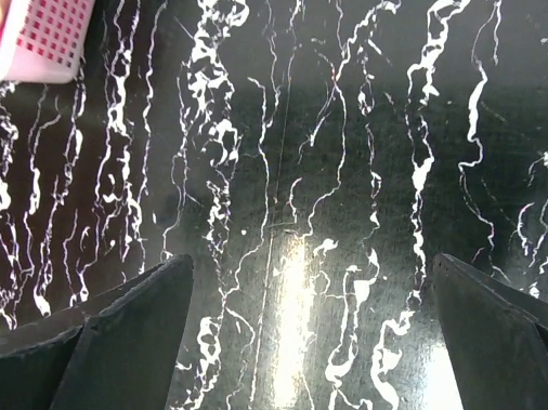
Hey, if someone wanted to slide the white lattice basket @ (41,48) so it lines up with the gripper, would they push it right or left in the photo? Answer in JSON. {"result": "right"}
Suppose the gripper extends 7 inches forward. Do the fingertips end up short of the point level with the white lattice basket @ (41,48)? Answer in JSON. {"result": true}
